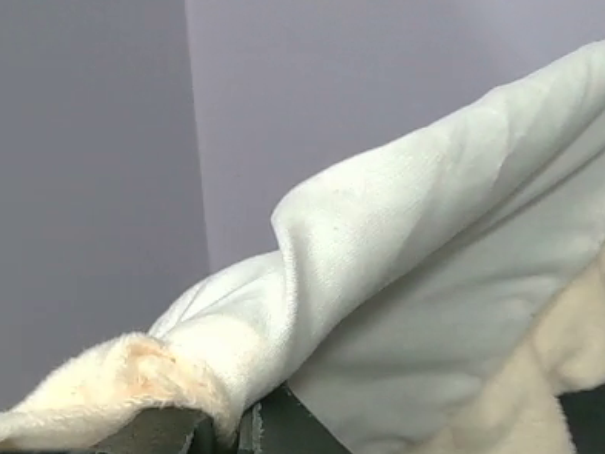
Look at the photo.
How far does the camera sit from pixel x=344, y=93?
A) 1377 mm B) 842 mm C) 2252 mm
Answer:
B
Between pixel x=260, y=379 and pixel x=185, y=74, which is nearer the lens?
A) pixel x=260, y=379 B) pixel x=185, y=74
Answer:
A
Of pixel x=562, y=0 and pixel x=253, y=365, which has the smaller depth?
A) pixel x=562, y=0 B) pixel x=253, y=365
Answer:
B
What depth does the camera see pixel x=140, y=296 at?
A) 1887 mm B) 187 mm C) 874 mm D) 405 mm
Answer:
C
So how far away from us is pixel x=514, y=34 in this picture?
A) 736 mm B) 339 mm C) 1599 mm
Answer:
A
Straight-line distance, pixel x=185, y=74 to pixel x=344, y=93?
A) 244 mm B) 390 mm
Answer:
A
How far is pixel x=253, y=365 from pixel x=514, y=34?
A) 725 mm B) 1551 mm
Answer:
A
